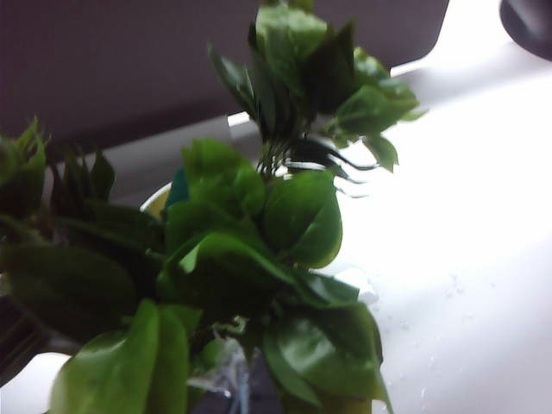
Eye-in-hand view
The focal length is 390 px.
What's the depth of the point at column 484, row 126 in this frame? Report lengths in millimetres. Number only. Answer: 619
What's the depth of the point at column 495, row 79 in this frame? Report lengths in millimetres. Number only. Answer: 707
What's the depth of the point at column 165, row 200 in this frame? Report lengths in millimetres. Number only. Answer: 353
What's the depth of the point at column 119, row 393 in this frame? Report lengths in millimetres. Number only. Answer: 144
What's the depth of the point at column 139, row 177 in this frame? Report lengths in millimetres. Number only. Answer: 552
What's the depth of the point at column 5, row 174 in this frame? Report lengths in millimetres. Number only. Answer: 221
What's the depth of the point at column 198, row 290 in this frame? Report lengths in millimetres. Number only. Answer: 179
